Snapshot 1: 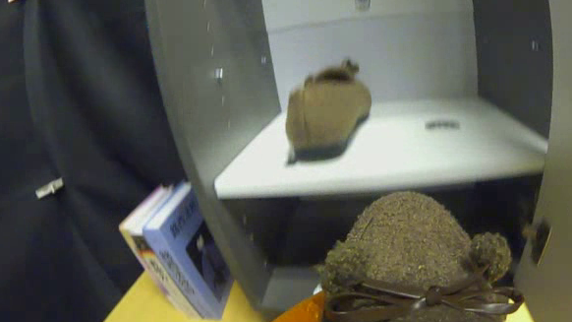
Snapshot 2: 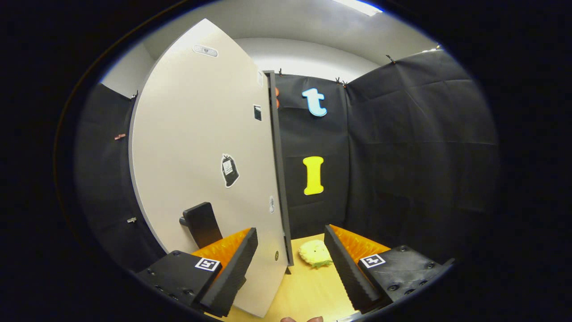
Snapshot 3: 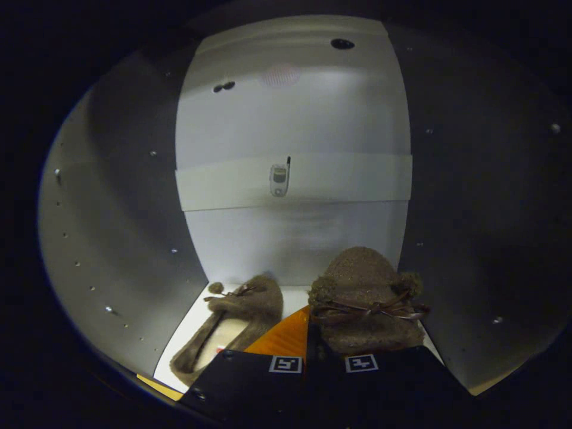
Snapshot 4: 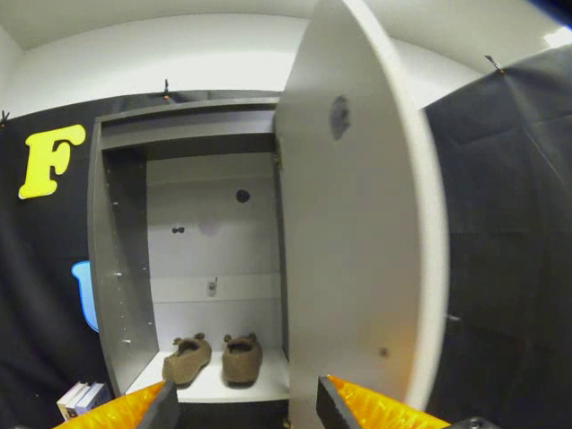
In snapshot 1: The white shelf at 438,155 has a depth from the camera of three hundred two millimetres.
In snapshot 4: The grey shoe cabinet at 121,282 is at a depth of five hundred thirty millimetres.
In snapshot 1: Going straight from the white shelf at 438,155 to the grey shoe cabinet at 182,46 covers three hundred millimetres.
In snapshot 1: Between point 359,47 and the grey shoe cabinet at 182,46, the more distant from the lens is point 359,47.
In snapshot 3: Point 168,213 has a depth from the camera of two hundred fifty-six millimetres.
